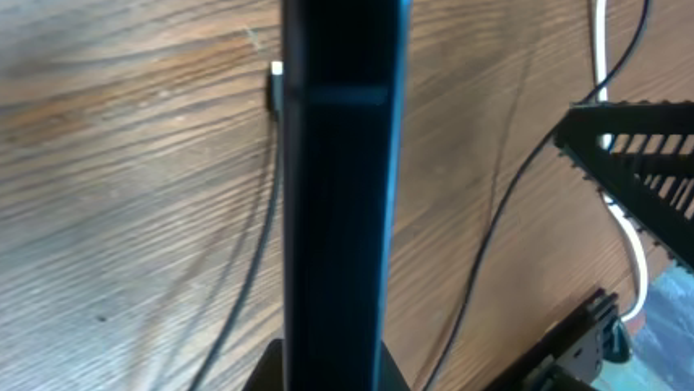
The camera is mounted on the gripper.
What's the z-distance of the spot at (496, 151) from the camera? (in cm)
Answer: 42.9 cm.
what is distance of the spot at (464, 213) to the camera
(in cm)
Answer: 42.1 cm.
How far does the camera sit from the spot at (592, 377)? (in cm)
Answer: 56.1 cm.
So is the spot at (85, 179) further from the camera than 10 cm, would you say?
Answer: Yes.
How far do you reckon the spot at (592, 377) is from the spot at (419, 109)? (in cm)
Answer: 37.4 cm.
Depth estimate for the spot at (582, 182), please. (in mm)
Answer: 522 mm.
